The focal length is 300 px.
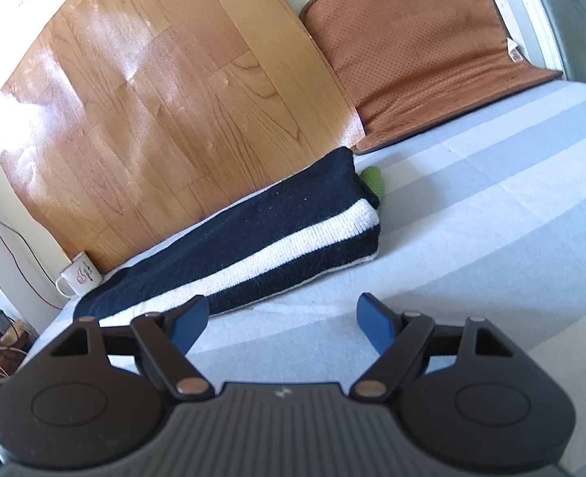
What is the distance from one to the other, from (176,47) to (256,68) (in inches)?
5.59

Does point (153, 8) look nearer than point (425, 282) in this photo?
No

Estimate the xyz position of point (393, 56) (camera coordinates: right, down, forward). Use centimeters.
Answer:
(15.0, -27.0, 36.1)

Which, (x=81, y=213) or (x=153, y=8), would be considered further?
(x=81, y=213)

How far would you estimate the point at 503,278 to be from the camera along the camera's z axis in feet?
0.413

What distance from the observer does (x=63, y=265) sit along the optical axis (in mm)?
650

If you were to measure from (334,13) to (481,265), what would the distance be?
15.69 inches

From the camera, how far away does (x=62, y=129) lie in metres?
0.437

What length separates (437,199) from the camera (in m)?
0.208

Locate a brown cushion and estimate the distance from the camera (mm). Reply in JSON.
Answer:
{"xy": [421, 46], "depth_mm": 348}

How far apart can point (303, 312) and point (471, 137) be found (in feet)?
0.807

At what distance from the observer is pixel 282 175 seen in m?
0.486

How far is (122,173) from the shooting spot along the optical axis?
49.3 cm

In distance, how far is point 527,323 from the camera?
0.099 meters

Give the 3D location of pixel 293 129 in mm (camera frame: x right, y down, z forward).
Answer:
(0, -170, 439)

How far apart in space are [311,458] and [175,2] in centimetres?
53.6

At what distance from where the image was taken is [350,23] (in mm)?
344

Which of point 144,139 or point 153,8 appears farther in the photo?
point 144,139
